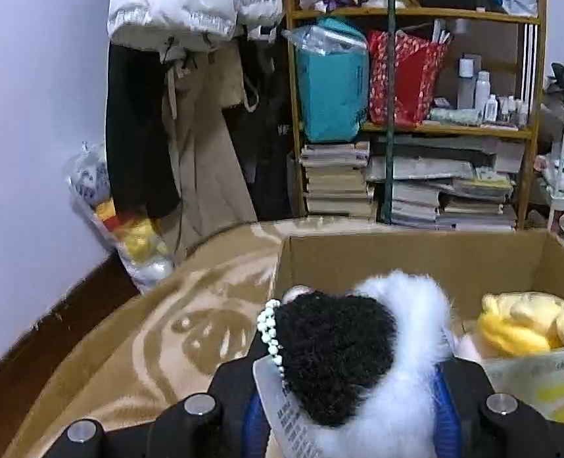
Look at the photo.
[INFO] nearest pick (point (371, 365), point (173, 399)): point (371, 365)
[INFO] point (280, 98) depth estimate: 1.200 m
[INFO] closer one (point (269, 53), point (529, 257)): point (529, 257)
[INFO] point (173, 296) depth (from camera): 0.519 m
[INFO] measured depth of point (367, 366): 0.091 m
